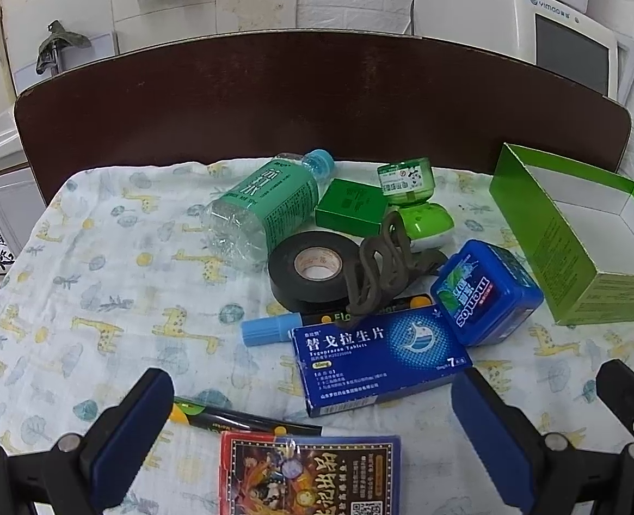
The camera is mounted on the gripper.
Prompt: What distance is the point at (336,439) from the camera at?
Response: 142 millimetres

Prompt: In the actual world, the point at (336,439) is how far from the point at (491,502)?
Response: 108 millimetres

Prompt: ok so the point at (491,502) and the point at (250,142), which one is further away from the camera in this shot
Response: The point at (250,142)

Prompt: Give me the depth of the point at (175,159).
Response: 342 millimetres

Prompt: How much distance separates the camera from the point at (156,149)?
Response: 331 millimetres

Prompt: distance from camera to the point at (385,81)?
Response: 296 millimetres

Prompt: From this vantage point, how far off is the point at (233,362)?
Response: 206 millimetres

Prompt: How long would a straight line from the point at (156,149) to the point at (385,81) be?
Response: 256 millimetres

